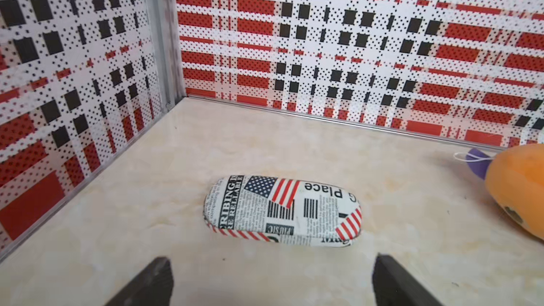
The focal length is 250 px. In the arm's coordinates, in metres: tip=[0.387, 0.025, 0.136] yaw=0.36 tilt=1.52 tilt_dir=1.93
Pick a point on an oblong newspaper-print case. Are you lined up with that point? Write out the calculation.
Oblong newspaper-print case: pixel (281, 212)
Where the gripper would land if it went straight down: below the picture
Offset right in the picture ≈ 0.018 m
Offset up in the picture ≈ 0.116 m
Picture right, in the arm's axes = (cos(yaw), sin(yaw)) = (cos(0.36), sin(0.36)) = (0.936, 0.352)
Picture up, in the arm's axes = (-sin(yaw), cos(yaw)) = (-0.352, 0.936)
Move = offset right · picture right + offset up · picture up = 0.018 · (0.936, 0.352) + 0.116 · (-0.352, 0.936) = (-0.024, 0.115) m
Goal = tip + move = (0.387, 0.025) + (-0.024, 0.115) = (0.363, 0.140) m
Length of the move = √((-0.024)² + 0.115²) = 0.117 m
Lined up (within 0.02 m)? 0.117 ≥ 0.02, so no
